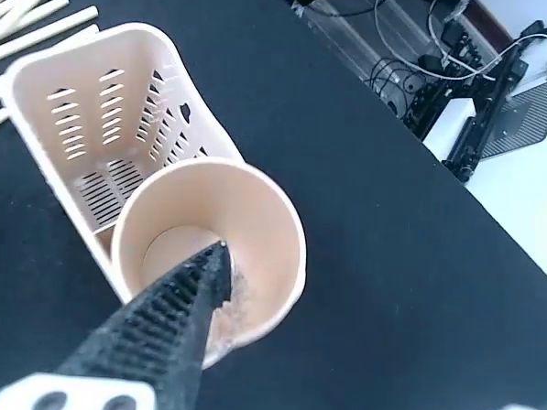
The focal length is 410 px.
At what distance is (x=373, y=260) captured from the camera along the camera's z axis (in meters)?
0.398

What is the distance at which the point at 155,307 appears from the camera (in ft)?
0.330

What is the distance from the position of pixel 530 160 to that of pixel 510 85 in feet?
1.498

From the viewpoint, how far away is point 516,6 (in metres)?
1.545

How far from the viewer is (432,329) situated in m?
0.407

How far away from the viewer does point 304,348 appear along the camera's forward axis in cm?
35.8

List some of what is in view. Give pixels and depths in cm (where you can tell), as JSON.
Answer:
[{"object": "paper cup", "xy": [276, 222]}, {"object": "basket", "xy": [57, 90], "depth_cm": 20.7}]

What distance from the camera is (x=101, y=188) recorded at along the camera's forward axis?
317 millimetres

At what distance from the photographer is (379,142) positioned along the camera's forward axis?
42.7 centimetres

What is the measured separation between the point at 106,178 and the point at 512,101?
144.4 cm

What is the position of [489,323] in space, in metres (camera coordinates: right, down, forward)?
(0.220, 0.121, 0.433)

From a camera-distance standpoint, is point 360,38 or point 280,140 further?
point 360,38

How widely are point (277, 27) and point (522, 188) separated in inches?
35.57

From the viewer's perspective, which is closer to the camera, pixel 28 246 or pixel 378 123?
pixel 28 246

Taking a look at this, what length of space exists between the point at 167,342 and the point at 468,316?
40.7 cm

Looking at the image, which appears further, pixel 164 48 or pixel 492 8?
pixel 492 8

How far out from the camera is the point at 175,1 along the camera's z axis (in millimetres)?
377

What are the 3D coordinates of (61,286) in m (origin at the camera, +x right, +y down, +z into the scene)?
(-0.153, 0.059, 0.300)
